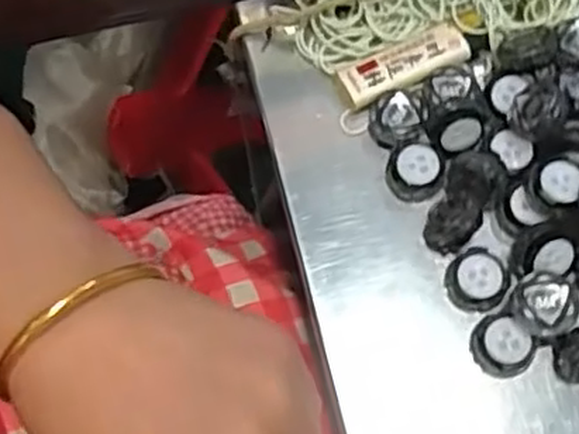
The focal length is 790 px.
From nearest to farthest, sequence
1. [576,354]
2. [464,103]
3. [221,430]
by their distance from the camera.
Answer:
[221,430], [576,354], [464,103]

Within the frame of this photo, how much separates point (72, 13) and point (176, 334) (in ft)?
0.848

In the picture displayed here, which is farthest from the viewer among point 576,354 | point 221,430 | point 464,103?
point 464,103

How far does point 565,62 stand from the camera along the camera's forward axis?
15.45 inches

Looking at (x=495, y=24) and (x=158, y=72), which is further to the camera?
(x=158, y=72)

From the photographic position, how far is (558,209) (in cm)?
35.7

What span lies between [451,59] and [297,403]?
0.229 m

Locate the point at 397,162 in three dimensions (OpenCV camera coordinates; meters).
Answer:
(0.052, -0.026, 0.378)

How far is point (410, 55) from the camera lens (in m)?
0.398

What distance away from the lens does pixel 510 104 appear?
381 millimetres

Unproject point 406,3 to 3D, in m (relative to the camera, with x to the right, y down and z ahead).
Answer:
(0.060, -0.110, 0.410)

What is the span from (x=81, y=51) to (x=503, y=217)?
77.1 centimetres

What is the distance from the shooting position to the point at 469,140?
379 millimetres

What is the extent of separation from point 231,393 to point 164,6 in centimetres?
28.2

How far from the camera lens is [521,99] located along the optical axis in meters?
0.374

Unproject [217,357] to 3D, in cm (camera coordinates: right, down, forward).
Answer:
(-2.0, 3.9, 22.4)

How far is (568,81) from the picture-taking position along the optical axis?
1.272ft

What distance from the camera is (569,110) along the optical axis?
36.7 centimetres

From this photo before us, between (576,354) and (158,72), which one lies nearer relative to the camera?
(576,354)

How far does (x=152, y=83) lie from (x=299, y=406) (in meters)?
0.877

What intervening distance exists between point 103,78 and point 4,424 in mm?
768

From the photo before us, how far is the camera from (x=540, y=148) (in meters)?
0.373

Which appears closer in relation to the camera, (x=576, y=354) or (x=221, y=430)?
(x=221, y=430)
